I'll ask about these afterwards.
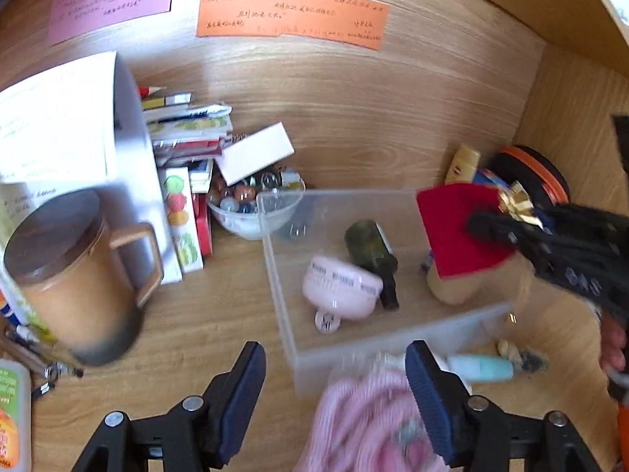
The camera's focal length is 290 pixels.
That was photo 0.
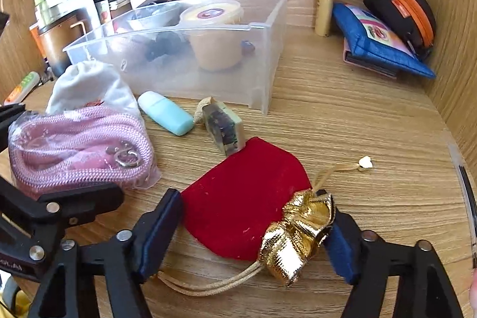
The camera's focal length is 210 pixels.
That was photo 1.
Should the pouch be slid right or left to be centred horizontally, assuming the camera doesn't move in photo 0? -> left
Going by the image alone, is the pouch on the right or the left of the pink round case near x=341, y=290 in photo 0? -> right
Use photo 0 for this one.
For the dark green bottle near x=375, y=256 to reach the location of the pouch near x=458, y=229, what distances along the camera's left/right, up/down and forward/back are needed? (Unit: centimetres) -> 5.5 to the right, then 1.7 up, then 6.0 back
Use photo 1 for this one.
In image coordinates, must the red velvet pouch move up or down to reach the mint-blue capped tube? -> up
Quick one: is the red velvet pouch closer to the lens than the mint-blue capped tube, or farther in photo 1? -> closer
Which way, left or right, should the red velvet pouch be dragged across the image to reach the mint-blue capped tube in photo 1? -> left
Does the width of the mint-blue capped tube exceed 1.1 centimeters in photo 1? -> yes
